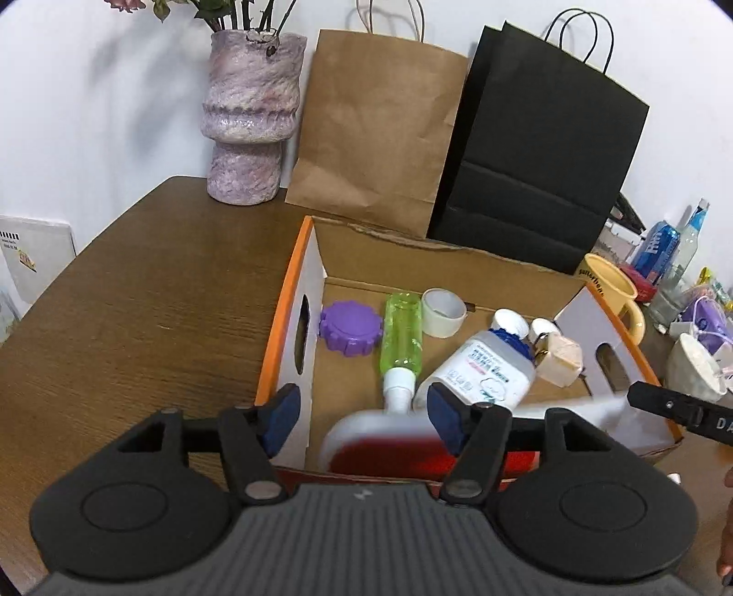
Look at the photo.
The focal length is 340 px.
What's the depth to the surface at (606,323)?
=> ~30.2 centimetres
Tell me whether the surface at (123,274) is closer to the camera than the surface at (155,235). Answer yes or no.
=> Yes
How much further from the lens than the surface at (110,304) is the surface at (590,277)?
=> ~11.5 centimetres
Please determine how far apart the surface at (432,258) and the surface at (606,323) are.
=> ~20.6 centimetres
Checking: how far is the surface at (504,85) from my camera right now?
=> ~32.3 centimetres
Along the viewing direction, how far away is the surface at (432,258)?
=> ~32.1 centimetres
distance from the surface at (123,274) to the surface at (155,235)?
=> ~7.8 centimetres
